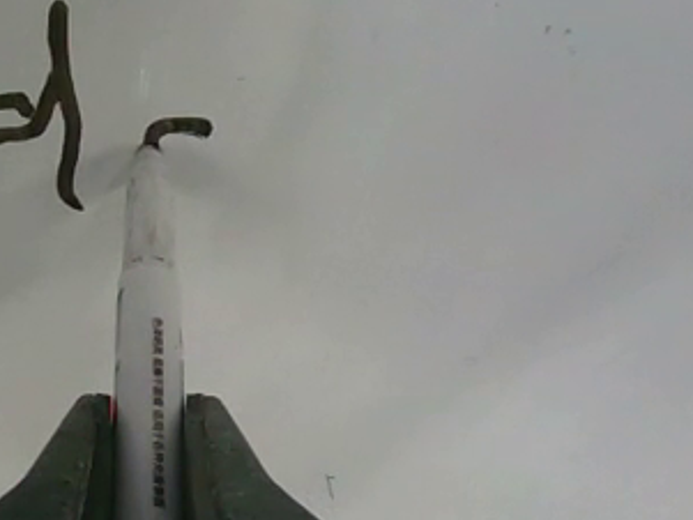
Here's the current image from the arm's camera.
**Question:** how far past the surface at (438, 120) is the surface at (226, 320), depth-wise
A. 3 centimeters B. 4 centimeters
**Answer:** A

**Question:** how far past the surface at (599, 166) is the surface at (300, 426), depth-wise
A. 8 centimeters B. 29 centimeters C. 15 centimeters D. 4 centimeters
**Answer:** D

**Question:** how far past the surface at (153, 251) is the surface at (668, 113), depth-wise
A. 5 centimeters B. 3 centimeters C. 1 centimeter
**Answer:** B

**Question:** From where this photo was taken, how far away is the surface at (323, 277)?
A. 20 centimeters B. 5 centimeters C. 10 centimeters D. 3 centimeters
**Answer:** A

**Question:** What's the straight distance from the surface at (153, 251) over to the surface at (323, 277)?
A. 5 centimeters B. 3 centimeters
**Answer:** A

